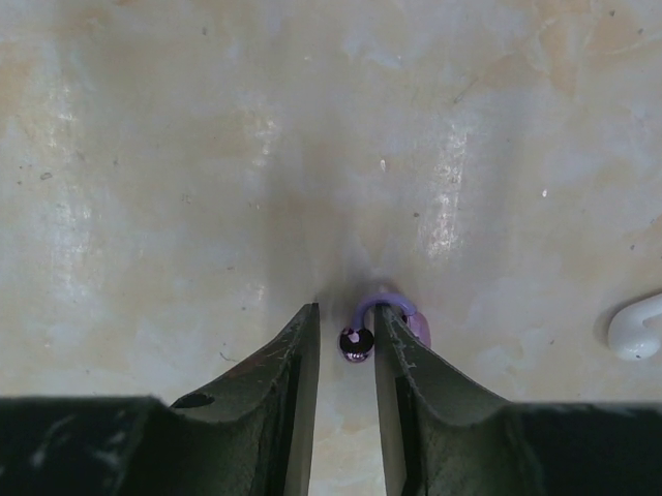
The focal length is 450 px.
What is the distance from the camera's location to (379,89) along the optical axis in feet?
0.43

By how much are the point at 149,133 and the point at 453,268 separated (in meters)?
0.10

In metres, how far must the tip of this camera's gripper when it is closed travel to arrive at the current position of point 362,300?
0.007

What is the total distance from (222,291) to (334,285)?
3.7cm

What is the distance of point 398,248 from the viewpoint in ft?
0.48

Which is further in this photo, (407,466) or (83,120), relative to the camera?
(83,120)

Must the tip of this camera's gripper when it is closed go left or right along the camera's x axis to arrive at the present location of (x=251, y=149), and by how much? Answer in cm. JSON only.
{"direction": "left", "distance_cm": 2.9}

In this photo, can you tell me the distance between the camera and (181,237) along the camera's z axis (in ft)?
0.48

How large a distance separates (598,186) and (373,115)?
0.08 m

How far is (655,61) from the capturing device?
130 mm

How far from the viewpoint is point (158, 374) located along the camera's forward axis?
159 millimetres

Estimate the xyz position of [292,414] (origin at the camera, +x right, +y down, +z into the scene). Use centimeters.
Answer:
(-0.7, 3.0, 8.1)

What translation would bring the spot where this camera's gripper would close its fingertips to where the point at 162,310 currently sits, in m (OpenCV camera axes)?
(-0.061, -0.001, 0.003)

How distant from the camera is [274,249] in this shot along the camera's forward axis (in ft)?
0.48

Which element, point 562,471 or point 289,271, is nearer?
point 562,471

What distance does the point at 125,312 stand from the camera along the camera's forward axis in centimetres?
15.2

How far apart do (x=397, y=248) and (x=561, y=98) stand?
0.225 feet

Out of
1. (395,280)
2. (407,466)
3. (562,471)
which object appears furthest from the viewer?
(395,280)

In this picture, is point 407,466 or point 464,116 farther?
point 464,116

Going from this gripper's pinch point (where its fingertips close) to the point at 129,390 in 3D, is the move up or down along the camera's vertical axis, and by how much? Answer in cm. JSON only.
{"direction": "down", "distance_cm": 2.9}

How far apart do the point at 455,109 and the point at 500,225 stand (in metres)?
0.04

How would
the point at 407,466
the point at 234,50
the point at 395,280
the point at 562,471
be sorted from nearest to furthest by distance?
the point at 562,471, the point at 407,466, the point at 234,50, the point at 395,280

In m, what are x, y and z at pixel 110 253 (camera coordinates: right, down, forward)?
(-0.070, 0.002, 0.146)

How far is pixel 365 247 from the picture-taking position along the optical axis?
0.15m

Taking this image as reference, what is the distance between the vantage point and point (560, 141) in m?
0.14

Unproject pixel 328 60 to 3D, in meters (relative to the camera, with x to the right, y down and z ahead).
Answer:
(-0.001, -0.054, 0.130)

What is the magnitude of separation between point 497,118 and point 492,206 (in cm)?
2.8
